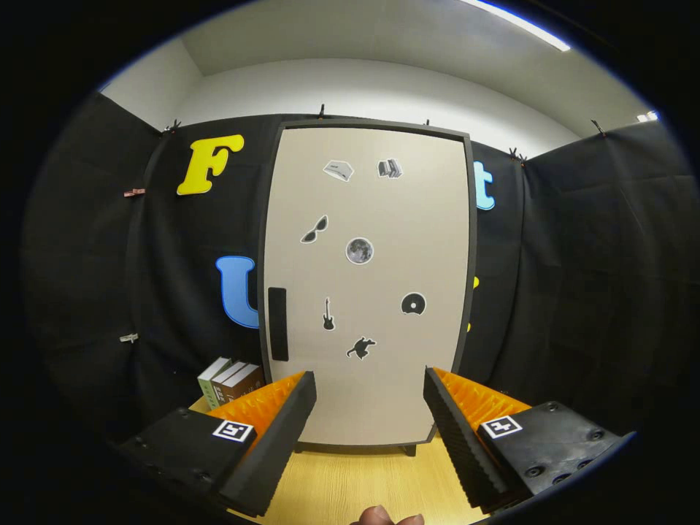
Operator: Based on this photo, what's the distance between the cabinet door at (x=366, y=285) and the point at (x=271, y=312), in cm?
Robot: Roughly 17.8 centimetres in a straight line.
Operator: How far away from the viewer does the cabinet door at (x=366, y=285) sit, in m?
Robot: 0.400 metres, roughly.
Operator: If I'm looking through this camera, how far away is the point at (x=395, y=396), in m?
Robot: 0.413 metres.
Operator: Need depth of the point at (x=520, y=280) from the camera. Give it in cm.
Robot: 97.4 centimetres from the camera.
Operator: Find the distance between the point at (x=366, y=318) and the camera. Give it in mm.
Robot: I'd estimate 402 millimetres.
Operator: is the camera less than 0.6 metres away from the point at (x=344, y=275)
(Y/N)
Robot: Y
